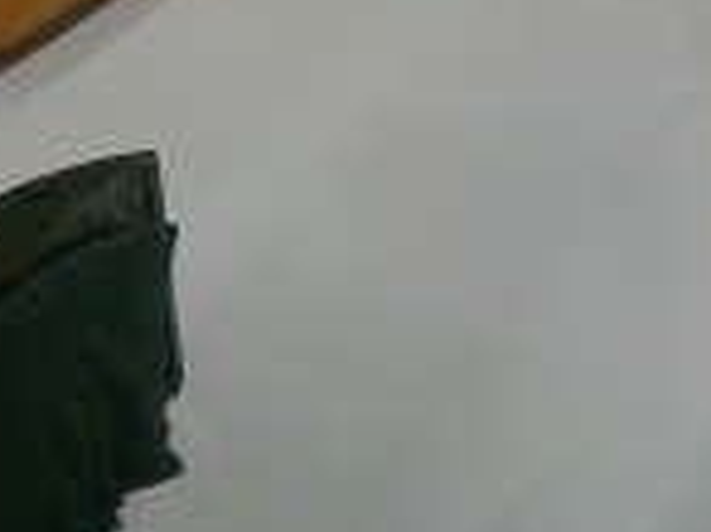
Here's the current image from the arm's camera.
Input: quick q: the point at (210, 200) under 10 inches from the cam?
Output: Yes
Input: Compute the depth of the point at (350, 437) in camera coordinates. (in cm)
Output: Its depth is about 15.5 centimetres.
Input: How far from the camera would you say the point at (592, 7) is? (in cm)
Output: It's 21.2 centimetres away.
